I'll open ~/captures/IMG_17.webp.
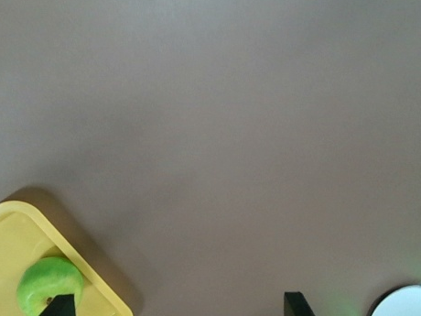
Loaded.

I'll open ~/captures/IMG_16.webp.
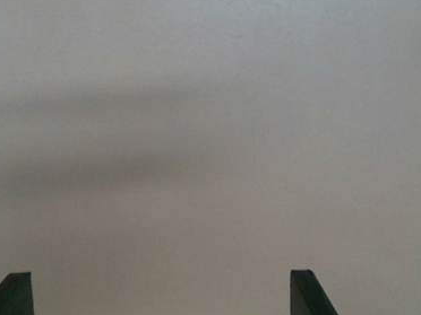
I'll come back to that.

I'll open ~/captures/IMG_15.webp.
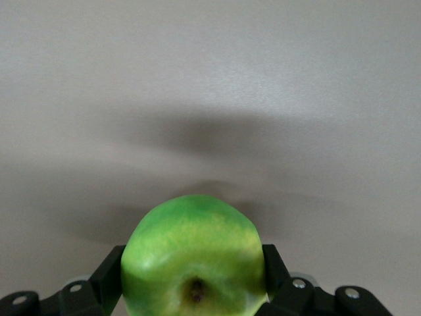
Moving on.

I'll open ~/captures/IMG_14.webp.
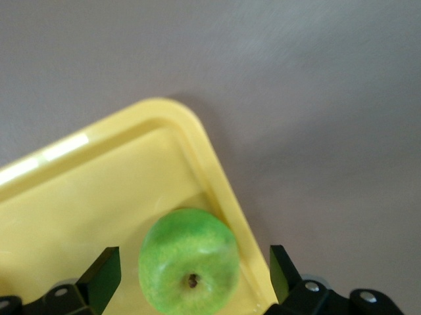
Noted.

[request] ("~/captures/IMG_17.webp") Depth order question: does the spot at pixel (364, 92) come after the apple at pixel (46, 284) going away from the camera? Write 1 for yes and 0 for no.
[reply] 1
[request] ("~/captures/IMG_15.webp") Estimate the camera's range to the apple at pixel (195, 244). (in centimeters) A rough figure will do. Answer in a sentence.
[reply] The z-distance from the camera to the apple at pixel (195, 244) is 12cm.
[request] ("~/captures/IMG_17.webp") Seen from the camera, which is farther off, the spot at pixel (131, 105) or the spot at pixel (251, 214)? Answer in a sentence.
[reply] Of the spot at pixel (131, 105) and the spot at pixel (251, 214), the one farther from the camera is the spot at pixel (251, 214).
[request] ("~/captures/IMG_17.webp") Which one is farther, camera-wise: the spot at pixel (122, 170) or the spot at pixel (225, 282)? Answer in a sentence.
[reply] Comparing the spot at pixel (122, 170) with the spot at pixel (225, 282), the object at greater depth is the spot at pixel (225, 282).
